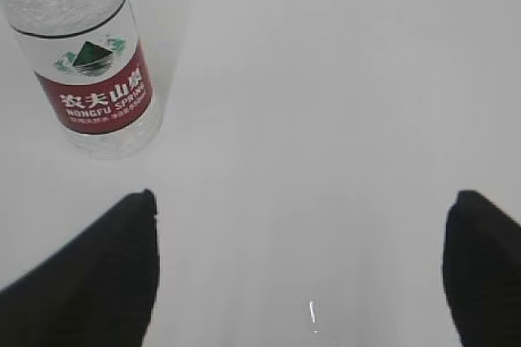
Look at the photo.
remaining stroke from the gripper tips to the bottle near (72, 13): 0.176 metres.
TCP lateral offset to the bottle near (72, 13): 0.111 metres left.
